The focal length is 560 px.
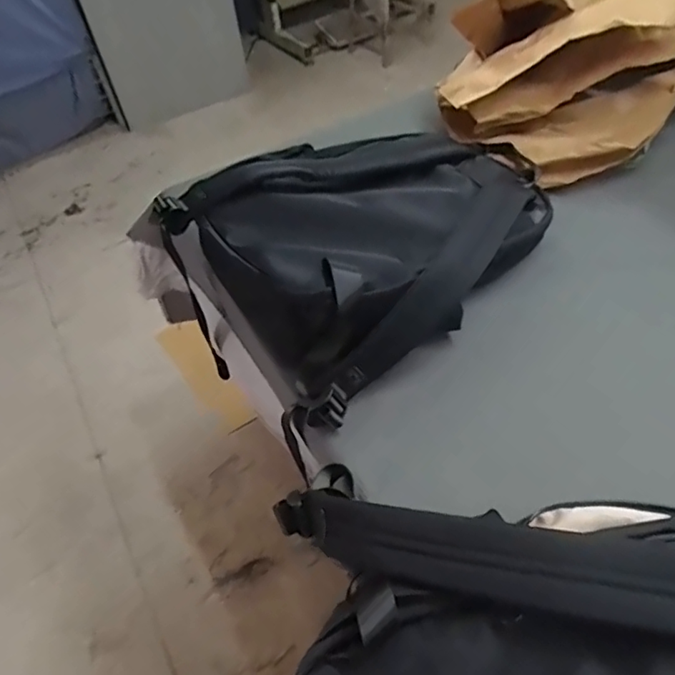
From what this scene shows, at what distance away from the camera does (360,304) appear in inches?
19.59

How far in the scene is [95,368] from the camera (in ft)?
5.764

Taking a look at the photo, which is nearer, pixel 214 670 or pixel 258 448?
pixel 214 670

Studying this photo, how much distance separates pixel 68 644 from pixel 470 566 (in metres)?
1.355

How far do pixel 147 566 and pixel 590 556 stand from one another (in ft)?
4.037

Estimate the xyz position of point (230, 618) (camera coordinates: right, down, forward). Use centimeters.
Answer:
(-23.4, 61.4, 122.9)

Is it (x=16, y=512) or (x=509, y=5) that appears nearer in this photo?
(x=509, y=5)

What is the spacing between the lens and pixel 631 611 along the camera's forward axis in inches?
12.56

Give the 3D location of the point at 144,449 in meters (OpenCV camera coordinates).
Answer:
(-0.540, 0.314, 1.577)

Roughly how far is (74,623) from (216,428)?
1.832ft

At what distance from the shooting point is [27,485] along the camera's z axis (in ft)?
5.295

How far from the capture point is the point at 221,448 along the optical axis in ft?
4.907

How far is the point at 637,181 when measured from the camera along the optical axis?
70.6cm

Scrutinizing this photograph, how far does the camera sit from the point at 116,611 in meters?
1.279

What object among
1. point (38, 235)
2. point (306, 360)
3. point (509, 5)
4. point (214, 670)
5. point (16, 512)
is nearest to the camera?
point (306, 360)

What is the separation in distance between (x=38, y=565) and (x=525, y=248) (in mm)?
1451

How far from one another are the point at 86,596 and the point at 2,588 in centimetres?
32.2

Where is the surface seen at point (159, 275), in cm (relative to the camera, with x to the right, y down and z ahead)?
(-29.1, -10.1, 91.9)

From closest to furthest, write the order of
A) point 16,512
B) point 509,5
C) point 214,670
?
point 509,5 < point 214,670 < point 16,512

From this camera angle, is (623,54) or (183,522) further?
(183,522)

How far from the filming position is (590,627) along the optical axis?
13.47 inches

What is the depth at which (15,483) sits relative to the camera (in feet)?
5.360

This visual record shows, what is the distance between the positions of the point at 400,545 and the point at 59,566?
1.373 meters
